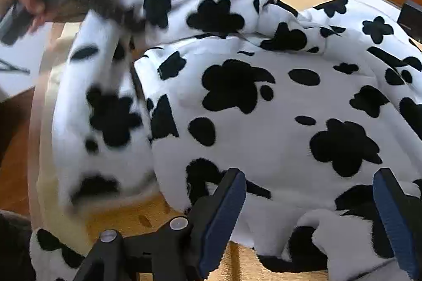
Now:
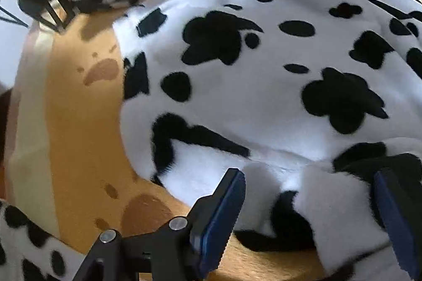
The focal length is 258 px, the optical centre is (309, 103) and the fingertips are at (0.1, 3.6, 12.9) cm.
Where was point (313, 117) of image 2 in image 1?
[319, 163]
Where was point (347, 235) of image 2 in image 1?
[349, 259]
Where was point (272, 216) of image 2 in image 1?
[289, 245]
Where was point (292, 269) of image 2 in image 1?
out of view
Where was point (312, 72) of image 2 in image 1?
[319, 123]
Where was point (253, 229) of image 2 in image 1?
[274, 255]
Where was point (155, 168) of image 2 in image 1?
[190, 204]
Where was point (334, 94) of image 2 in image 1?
[337, 142]
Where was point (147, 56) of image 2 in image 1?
[170, 99]
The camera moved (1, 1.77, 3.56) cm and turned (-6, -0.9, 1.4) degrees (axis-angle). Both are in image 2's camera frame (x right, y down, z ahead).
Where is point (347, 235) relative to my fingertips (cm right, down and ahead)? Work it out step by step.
In image 1: (349, 259)
Lens distortion: too large to triangulate
Estimated depth ≈ 11.2 cm
Right of the camera ≈ 1.8 cm
Down from the camera ≈ 6.4 cm
From the fingertips = (right, down, depth) − fingertips = (1.8, 6.4, 11.2) − (0.1, 3.6, 12.9) = (1.7, 2.8, -1.7) cm
If I closed now, would that point be between the fingertips? no
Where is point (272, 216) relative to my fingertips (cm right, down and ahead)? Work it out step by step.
In image 1: (289, 245)
Lens distortion: large, but it mostly cancels out here
Without the rotation = (289, 245) rotated by (6, 0.9, -1.4) degrees = (297, 212)
Disparity in x = 297 − 272 = 25 px
Pixels from centre = 297 − 309 = -12 px
Depth = (focal length × move right − pixels from centre × move ahead) / disparity = (258 × 1 − (-12) × 3.56) / 25 = (258 − (-42.72)) / 25 = 300.72 / 25 = 12.0 cm
Right of the camera ≈ -1.9 cm
Down from the camera ≈ 5.7 cm
From the fingertips = (right, down, depth) − fingertips = (-1.9, 5.7, 12.0) − (0.1, 3.6, 12.9) = (-2.0, 2.1, -0.9) cm
If I closed now, would that point be between the fingertips? maybe
